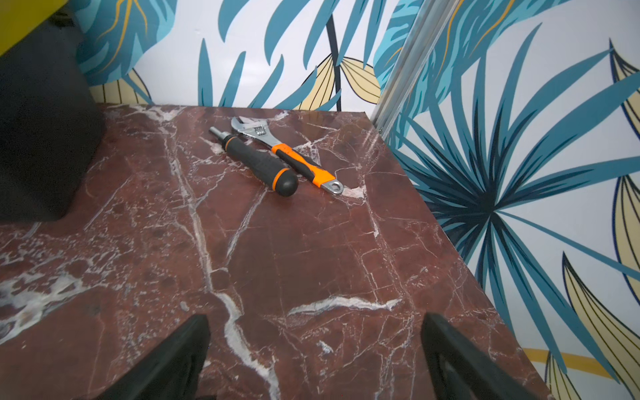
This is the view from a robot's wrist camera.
Report the depth value at the spot at pixel 395,78. I need it in cm. Answer: Roughly 44.1 cm.
Report the depth value at the spot at pixel 178,154. I need it in cm. Answer: Roughly 30.5 cm.
Report the depth value at the spot at pixel 128,23. I need it in cm. Answer: Roughly 27.8 cm.
